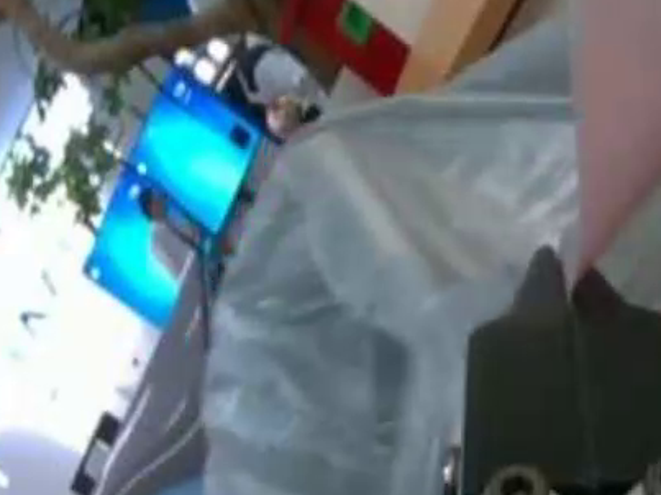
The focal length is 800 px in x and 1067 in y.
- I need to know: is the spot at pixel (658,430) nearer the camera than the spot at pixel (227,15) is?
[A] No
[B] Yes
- [B] Yes
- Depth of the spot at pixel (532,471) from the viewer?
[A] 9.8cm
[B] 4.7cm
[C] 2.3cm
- [A] 9.8cm
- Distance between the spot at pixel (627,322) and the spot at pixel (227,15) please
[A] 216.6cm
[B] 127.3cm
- [B] 127.3cm
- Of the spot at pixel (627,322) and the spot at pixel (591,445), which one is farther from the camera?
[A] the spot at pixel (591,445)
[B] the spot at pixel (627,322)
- [B] the spot at pixel (627,322)
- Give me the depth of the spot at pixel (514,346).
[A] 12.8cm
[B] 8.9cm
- [A] 12.8cm
